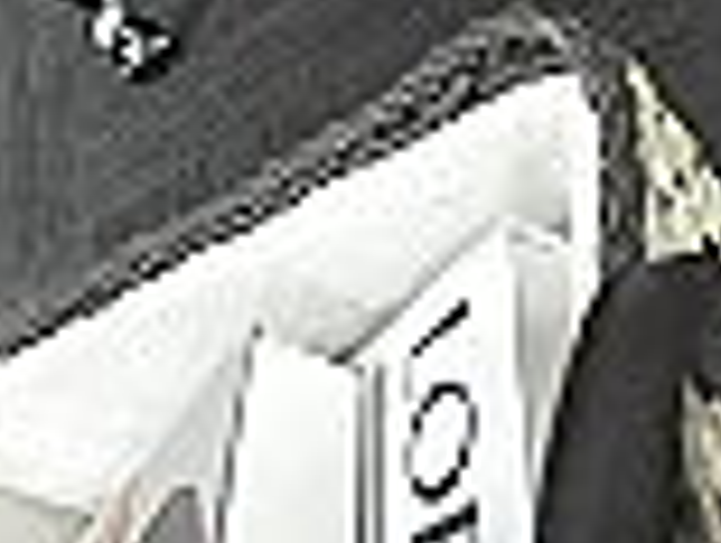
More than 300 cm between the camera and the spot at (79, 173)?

Nope

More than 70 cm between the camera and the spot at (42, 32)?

Yep

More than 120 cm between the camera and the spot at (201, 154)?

Nope

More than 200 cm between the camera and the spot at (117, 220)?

Nope

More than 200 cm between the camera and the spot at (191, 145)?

Nope

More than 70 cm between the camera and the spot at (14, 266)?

Yep

